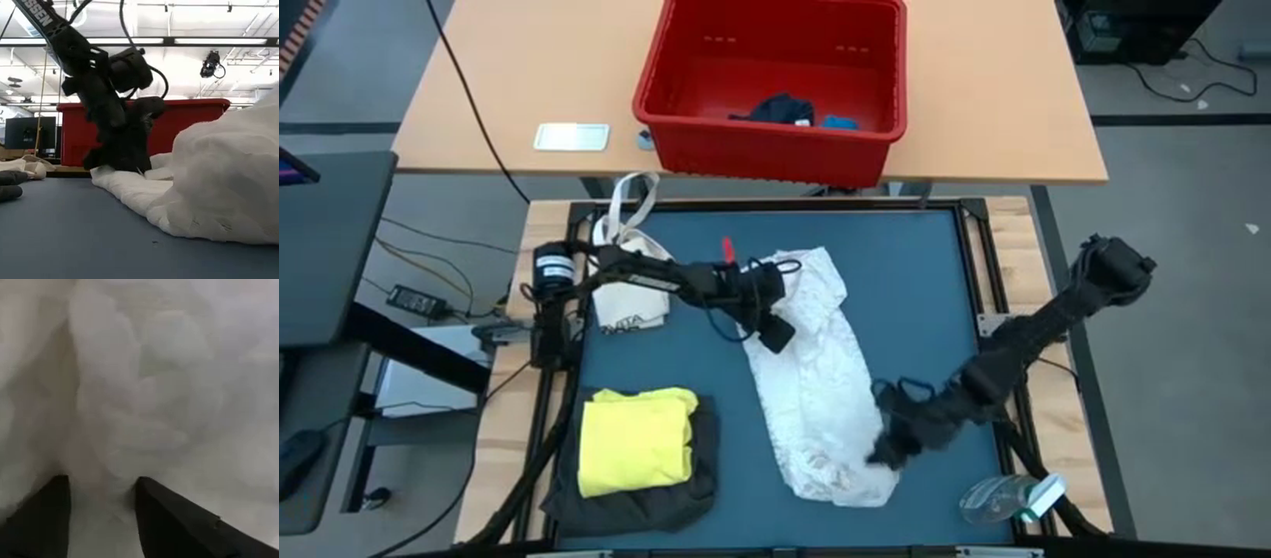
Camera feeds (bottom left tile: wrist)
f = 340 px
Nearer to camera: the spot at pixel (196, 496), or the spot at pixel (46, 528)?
the spot at pixel (46, 528)
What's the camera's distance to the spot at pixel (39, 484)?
9.8 cm
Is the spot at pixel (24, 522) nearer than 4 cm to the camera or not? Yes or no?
no
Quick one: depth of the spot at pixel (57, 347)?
10.2 cm
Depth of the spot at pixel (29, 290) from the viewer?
9.8 cm
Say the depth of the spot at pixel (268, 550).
6.7 cm
